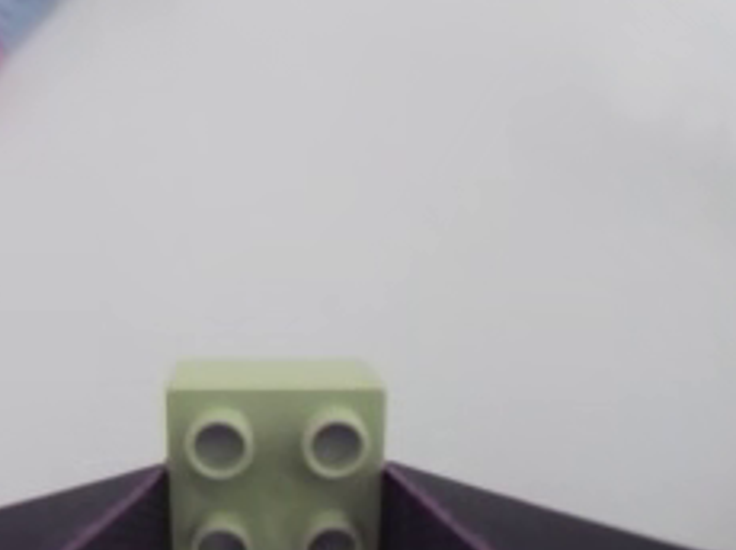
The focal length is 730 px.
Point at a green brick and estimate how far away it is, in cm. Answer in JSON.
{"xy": [273, 420], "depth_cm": 9.4}
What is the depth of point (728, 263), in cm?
22.9
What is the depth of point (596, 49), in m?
0.26
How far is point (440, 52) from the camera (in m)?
0.26
